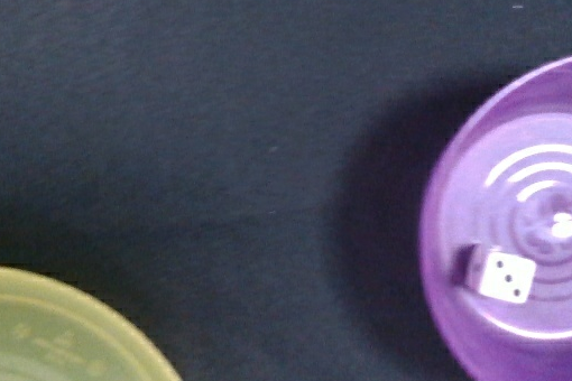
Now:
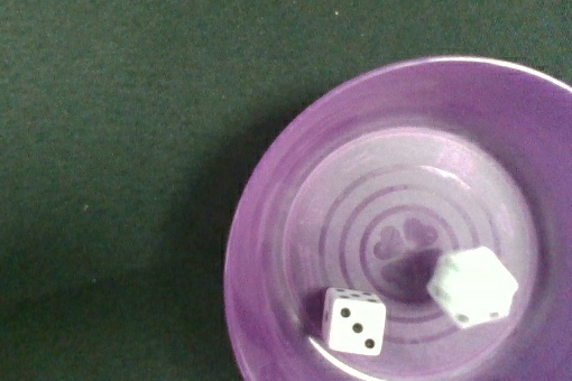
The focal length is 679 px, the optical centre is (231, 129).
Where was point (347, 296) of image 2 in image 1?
[499, 252]
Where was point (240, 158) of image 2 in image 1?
[413, 123]
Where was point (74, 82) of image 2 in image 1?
[277, 38]
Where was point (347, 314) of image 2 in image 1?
[500, 265]
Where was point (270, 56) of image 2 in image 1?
[452, 37]
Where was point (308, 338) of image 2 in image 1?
[455, 286]
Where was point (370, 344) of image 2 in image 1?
[516, 293]
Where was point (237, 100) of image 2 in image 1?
[417, 72]
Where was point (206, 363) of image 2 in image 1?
[361, 296]
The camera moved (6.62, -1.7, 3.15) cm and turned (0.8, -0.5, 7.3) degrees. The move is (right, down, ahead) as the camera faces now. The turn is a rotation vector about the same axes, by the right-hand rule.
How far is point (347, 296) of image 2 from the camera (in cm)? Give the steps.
Same point in image 1: (499, 252)
Lens distortion: small
Corrected for the turn = (499, 252) rotated by (-0.8, 0.5, -7.3) degrees = (521, 227)
Parallax in x = 521 - 347 = 174 px
Pixels from centre = 521 - 231 = 290 px
Depth = (focal length * move right - pixels from centre * move ahead) / parallax = (679 * 6.62 - 290 * 3.15) / 174 = (4494.98 - 913.5) / 174 = 3581.48 / 174 = 20.6 cm
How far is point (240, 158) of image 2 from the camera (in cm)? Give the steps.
Same point in image 1: (413, 123)
Lens distortion: small
Corrected for the turn = (413, 123) rotated by (-0.8, 0.5, -7.3) degrees = (418, 109)
Parallax in x = 418 - 240 = 178 px
Pixels from centre = 418 - 231 = 187 px
Depth = (focal length * move right - pixels from centre * move ahead) / parallax = (679 * 6.62 - 187 * 3.15) / 178 = (4494.98 - 589.05) / 178 = 3905.93 / 178 = 21.9 cm
